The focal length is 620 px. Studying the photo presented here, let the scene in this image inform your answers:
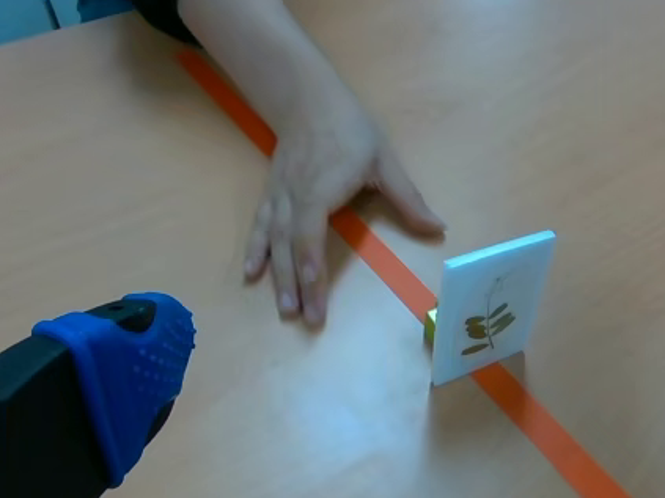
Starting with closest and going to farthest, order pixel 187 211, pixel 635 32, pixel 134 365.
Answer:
pixel 134 365
pixel 187 211
pixel 635 32

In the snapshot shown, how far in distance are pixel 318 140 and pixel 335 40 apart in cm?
18.2

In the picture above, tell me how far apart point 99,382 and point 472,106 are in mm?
446

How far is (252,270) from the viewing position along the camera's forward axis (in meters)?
0.39

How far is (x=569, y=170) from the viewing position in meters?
0.44

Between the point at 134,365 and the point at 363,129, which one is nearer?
the point at 134,365

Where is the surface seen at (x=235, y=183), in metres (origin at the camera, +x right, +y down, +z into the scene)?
(-0.066, -0.045, 0.438)

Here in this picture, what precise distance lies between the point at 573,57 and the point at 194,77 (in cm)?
32.0

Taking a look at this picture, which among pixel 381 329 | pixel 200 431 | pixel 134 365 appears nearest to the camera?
pixel 134 365

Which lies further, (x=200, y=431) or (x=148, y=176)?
(x=148, y=176)

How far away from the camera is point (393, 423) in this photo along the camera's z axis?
12.50 inches

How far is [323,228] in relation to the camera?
1.264 feet

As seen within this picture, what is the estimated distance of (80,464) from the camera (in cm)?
8.6

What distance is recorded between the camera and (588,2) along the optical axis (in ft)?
1.93

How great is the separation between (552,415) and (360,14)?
407mm

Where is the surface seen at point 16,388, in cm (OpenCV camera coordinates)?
(-3.7, 1.7, 7.5)

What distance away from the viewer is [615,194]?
0.42 metres

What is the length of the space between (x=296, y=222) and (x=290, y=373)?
9.6 centimetres

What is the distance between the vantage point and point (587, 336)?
0.35 meters

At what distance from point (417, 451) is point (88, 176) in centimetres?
29.3

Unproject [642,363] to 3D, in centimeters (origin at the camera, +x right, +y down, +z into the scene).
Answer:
(17.7, 6.5, 33.5)

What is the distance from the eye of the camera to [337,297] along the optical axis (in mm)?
372

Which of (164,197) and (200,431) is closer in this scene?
(200,431)
